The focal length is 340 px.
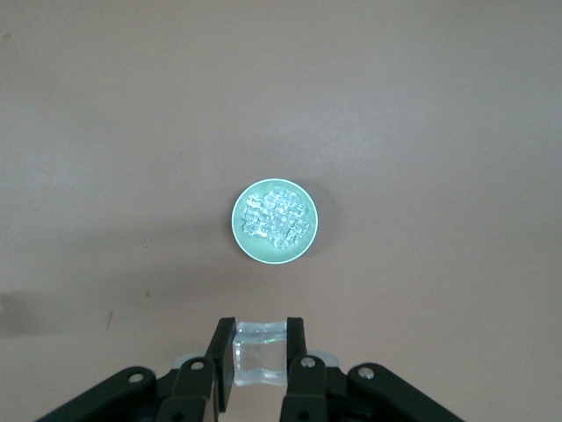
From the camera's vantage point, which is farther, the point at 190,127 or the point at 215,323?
the point at 215,323

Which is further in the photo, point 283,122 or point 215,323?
point 215,323

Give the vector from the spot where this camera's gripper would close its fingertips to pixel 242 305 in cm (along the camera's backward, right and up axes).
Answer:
(-43.6, -6.0, -10.5)

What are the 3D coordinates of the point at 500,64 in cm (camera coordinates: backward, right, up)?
(-55.8, 36.0, 24.5)

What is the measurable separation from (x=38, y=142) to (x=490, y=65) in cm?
76.4

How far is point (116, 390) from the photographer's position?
0.332 feet

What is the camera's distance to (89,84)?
0.55 m

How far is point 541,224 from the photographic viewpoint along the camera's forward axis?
59.0 centimetres

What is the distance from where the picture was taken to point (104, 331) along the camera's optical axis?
0.60 meters

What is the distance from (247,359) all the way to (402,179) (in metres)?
0.49

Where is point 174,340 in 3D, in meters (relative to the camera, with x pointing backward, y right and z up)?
(-0.607, -0.195, -0.230)

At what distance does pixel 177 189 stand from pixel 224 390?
19.15 inches

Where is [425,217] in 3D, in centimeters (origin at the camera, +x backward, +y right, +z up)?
(-58.6, 24.6, -0.9)

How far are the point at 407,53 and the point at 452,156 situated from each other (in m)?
0.19

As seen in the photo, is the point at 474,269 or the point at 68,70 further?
the point at 474,269

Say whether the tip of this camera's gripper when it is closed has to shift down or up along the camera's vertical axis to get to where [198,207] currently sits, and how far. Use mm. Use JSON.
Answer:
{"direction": "up", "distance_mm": 69}

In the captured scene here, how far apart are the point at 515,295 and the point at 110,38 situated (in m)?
0.82

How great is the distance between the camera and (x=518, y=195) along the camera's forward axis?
22.97 inches

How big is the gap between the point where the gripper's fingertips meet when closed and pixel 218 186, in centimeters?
43.6

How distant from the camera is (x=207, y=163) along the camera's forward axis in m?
0.57

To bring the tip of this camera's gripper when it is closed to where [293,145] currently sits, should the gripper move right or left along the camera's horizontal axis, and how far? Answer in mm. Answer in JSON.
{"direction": "right", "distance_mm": 29}

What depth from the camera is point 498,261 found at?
59.7 centimetres

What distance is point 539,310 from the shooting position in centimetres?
60.9

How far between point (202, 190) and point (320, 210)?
203 millimetres

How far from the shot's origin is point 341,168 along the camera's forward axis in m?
0.57
